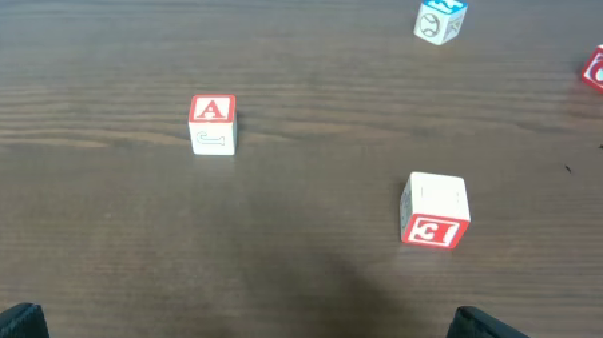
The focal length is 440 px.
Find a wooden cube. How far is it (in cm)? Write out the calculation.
Pixel: (433, 201)
Edges: (430, 246), (439, 175)
Size in the image = sqrt((439 - 430)**2 + (246 - 175)**2) = 72 px
Real size ~ 4.1 cm
Distance from the camera = focal length * real size / size in the image = 440 * 4.1 / 72 = 25.1 cm
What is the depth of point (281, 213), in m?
0.27
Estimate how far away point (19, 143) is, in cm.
32.5
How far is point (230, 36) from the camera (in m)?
0.42
